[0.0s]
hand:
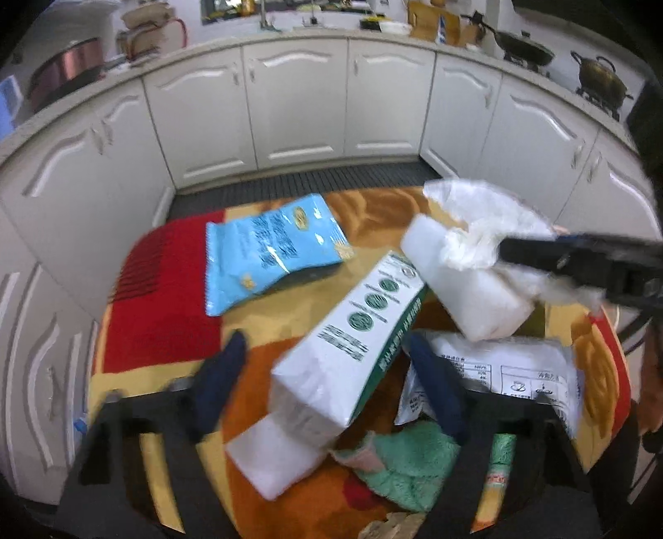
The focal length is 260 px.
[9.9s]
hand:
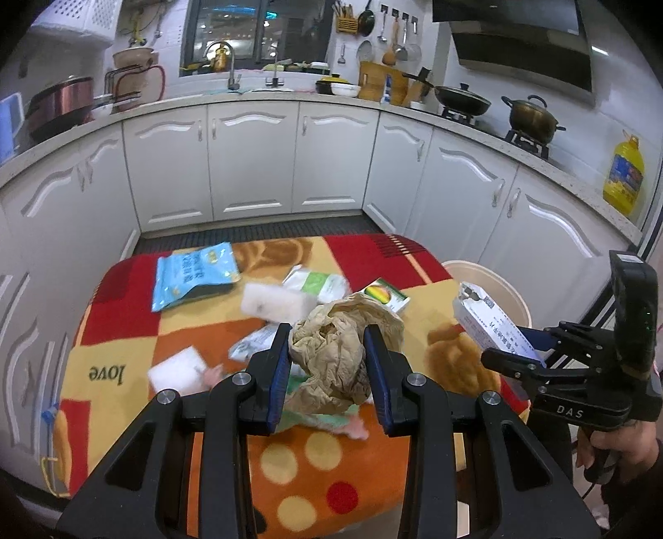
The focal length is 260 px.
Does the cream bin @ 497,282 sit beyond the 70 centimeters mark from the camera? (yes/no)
no
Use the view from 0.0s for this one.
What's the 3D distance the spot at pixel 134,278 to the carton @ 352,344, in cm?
23.8 centimeters
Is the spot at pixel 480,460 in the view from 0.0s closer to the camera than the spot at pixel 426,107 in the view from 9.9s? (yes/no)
yes
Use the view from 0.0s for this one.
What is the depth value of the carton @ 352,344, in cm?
10.2 centimeters
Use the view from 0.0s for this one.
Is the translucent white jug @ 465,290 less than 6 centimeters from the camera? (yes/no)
no
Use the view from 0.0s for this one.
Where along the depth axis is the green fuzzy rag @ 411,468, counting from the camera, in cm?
9.0 centimeters
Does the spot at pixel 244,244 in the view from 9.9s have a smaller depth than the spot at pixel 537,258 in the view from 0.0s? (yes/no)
no
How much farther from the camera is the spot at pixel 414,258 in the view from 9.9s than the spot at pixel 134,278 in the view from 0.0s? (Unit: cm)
21.4 centimeters
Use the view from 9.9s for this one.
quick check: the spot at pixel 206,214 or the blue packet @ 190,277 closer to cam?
the blue packet @ 190,277
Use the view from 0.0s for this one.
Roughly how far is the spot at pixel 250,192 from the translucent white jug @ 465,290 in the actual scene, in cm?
119.6 centimeters
